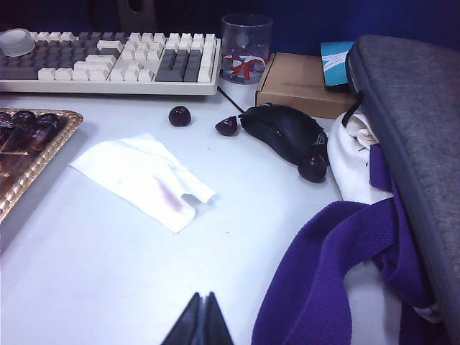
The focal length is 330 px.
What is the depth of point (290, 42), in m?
0.57
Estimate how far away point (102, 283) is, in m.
0.24
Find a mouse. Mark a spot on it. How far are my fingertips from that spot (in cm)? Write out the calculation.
Where the fingertips would meet: pixel (203, 298), depth ~ 9.6 cm
Mouse: pixel (288, 129), depth ~ 36.8 cm
Ahead = object depth - fingertip depth = 36.8 - 9.6 = 27.2 cm
Right of the fingertips ~ 7.0 cm
Down from the fingertips ~ -8.4 cm
Straight-line distance = sqrt(ahead**2 + right**2 + down**2) = sqrt(27.2**2 + 7.0**2 + (-8.4)**2) = 29.3 cm
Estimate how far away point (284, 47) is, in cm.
58.1
